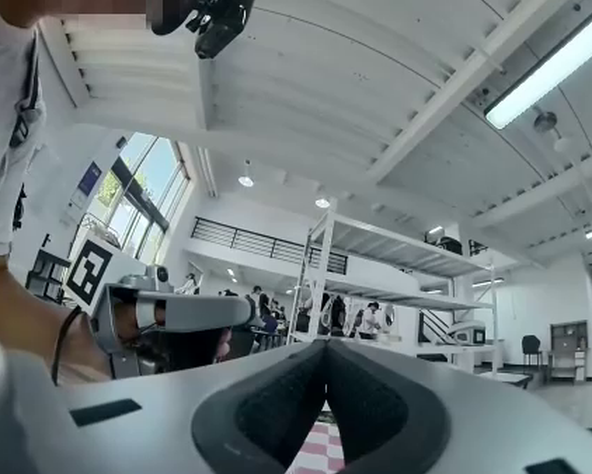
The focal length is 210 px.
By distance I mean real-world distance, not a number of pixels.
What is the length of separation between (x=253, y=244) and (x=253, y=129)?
19.558 ft

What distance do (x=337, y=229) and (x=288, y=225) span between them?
669.1cm

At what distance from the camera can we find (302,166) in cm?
224.5

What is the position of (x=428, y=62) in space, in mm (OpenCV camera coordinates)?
(950, -1336, 1132)

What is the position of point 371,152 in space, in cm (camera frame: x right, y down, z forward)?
(82.5, -96.3, 218.6)

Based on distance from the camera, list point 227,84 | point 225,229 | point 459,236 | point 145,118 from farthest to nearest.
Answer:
1. point 225,229
2. point 459,236
3. point 145,118
4. point 227,84

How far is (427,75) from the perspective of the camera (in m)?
1.225

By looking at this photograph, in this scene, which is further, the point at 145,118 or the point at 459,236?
the point at 459,236

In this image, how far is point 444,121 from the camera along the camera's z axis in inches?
60.05

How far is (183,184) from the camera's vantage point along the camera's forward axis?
673.0 centimetres

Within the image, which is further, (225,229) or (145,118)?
(225,229)

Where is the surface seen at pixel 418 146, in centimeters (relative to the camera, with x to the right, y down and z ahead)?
(126.9, -96.8, 189.9)

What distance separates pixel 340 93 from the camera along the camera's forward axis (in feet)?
5.382

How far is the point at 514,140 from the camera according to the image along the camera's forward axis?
4.389 ft

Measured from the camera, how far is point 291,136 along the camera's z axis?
2.237 m

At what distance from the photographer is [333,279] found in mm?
1347

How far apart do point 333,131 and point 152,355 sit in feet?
7.569

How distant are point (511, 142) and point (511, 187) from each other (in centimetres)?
82.7

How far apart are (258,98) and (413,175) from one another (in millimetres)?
1960

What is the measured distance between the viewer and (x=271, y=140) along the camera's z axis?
224.3 centimetres

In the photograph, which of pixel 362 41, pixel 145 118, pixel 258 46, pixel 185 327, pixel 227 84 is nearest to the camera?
pixel 185 327

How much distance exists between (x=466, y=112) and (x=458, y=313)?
2.214 meters

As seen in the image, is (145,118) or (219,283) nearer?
(145,118)
